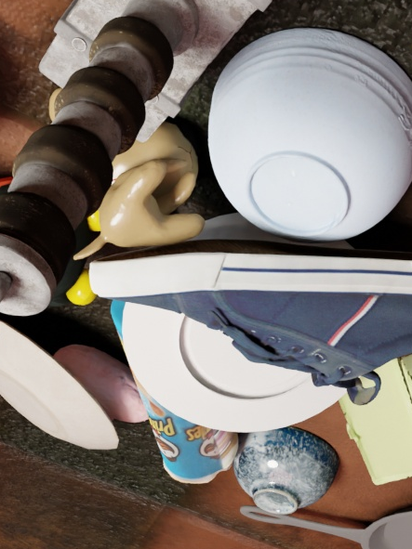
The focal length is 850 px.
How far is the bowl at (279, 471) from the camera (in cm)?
89.0
